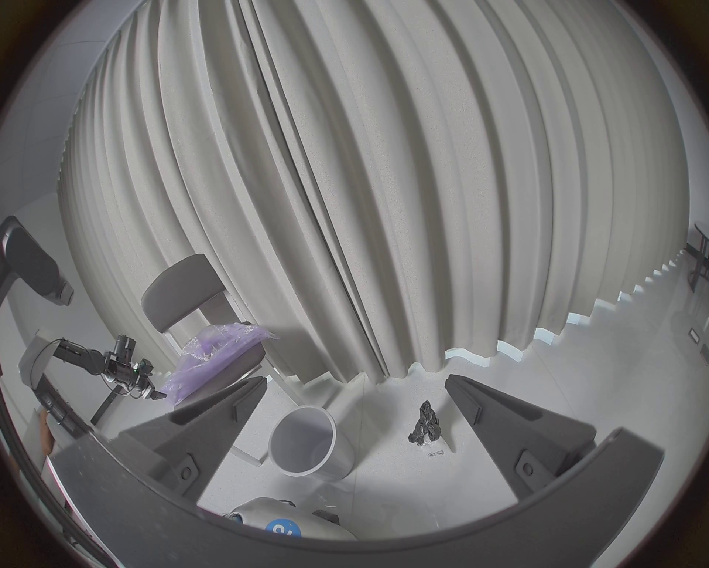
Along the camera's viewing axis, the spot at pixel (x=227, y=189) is 53cm out.
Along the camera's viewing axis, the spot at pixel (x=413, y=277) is 57cm out.
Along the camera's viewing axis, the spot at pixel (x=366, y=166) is 48cm out.
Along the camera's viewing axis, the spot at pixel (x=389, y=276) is 62cm out.
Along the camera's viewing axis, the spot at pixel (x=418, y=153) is 45cm out.
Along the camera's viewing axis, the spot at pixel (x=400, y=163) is 42cm out.
